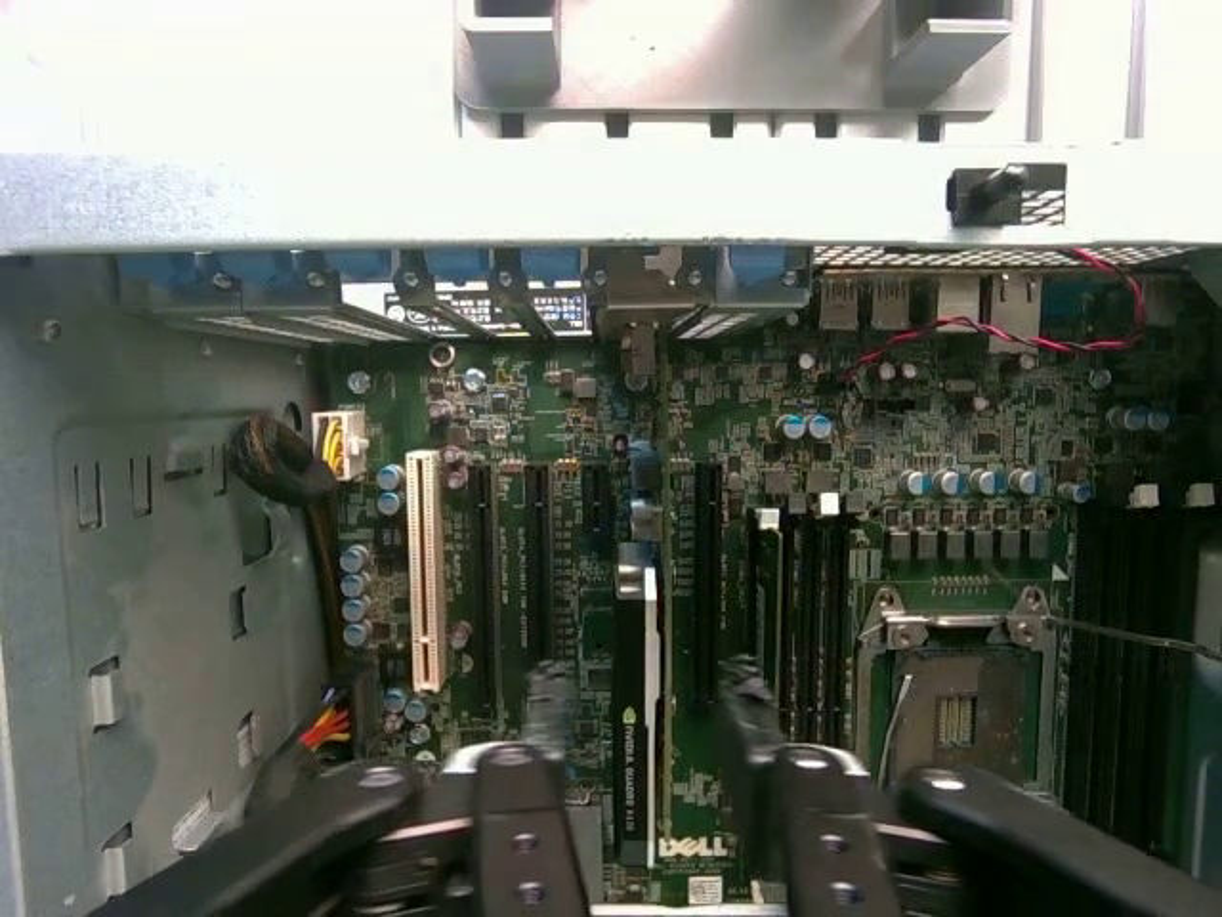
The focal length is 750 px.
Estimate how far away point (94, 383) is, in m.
0.16
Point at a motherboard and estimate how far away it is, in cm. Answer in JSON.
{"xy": [791, 501], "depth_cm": 26.0}
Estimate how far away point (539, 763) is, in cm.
10.5
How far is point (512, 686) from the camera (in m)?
0.28
